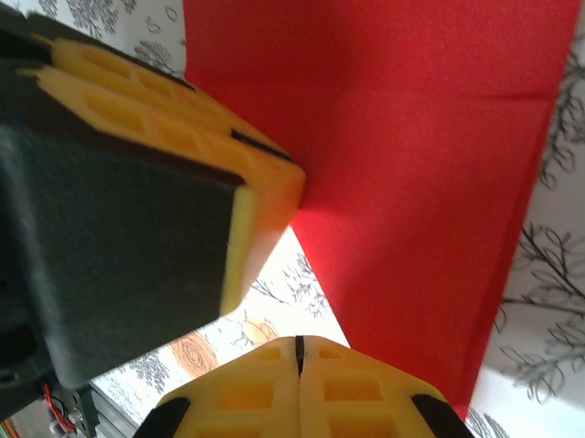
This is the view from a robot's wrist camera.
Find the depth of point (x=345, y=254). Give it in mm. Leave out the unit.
101
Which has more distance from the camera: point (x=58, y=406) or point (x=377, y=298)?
point (x=58, y=406)
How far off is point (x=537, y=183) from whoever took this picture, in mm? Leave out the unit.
71
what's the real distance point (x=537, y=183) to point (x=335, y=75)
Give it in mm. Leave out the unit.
50
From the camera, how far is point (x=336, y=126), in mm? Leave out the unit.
90
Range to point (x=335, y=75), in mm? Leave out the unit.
87
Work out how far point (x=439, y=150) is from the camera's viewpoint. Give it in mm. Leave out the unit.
78
